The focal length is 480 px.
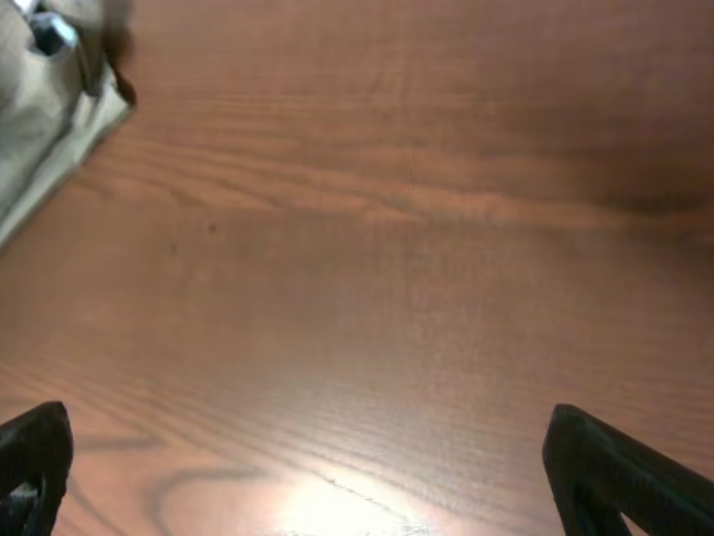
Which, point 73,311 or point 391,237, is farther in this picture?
point 73,311

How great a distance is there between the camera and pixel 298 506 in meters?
0.304

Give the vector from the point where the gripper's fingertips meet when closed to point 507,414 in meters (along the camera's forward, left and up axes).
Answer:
(0.186, -0.094, -0.048)

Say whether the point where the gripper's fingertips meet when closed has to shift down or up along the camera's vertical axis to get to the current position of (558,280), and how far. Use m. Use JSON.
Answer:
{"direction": "up", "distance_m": 0.027}

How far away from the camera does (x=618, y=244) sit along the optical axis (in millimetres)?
280

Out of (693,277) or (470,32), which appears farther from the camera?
(470,32)

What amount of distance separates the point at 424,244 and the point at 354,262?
4.7 cm

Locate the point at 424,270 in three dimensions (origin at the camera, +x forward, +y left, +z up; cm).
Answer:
(30.9, -4.2, -0.1)

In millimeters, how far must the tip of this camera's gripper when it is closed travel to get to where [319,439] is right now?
228

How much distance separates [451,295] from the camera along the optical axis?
0.989ft

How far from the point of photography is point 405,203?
32.1cm

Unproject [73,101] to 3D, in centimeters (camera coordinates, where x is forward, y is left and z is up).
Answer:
(39.9, 25.0, 14.7)

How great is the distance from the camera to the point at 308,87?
0.360 metres

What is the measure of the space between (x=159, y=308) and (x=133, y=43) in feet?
0.839

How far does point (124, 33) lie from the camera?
43.5 centimetres

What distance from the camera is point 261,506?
0.311 m

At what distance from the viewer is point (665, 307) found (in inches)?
10.56

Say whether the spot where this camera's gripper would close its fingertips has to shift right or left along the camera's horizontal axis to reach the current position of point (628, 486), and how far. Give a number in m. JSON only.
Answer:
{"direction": "right", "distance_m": 0.051}

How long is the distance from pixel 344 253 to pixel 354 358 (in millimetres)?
69

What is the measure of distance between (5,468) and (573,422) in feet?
0.316

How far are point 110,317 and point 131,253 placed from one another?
5.5cm

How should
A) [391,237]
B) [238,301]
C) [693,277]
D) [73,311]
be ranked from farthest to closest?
[73,311] > [238,301] > [391,237] > [693,277]

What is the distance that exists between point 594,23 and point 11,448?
14.00 inches

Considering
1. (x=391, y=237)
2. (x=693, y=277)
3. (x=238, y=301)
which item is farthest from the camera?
(x=238, y=301)

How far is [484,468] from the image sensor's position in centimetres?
27.8

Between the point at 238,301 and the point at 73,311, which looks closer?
the point at 238,301

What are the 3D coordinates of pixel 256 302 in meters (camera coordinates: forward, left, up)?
(0.340, 0.072, -0.025)
